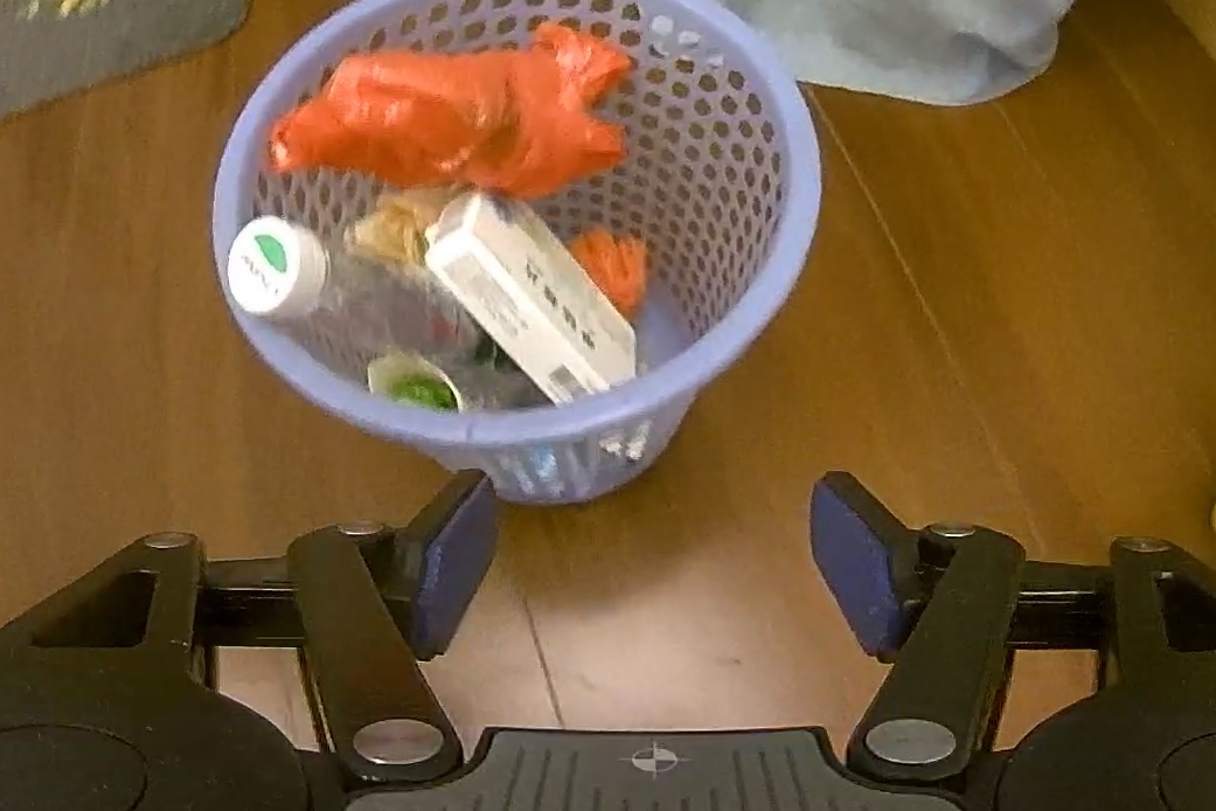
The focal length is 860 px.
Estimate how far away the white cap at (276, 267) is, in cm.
30.4
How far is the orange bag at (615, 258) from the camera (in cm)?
49.1
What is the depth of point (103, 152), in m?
0.627
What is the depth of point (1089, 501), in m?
0.470
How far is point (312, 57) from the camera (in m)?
0.352
